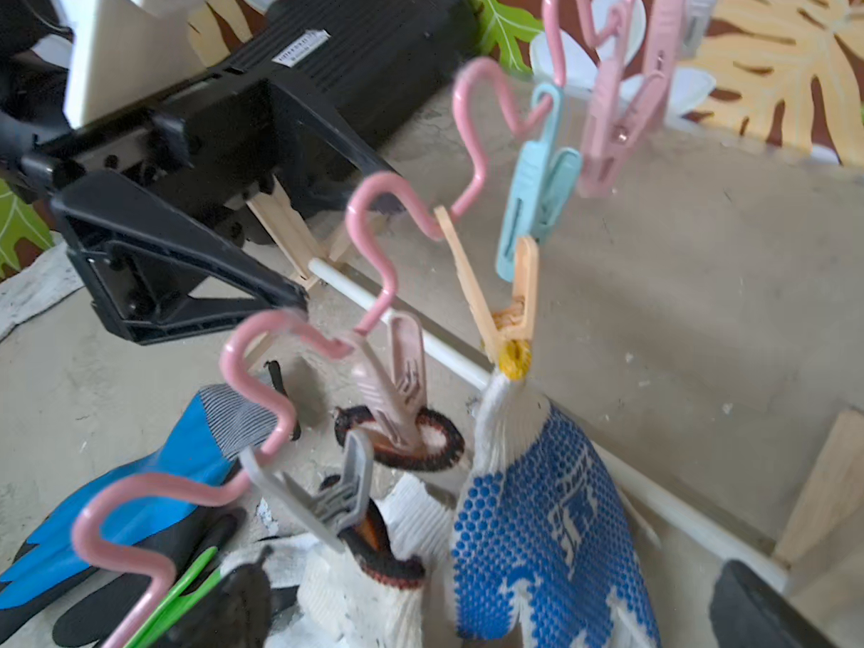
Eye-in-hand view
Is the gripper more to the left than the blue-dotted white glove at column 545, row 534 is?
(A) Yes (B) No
A
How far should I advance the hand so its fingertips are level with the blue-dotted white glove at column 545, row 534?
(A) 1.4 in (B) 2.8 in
B
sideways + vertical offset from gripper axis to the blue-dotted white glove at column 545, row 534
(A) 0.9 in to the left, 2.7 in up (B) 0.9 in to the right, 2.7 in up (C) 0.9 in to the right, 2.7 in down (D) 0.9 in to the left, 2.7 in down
C
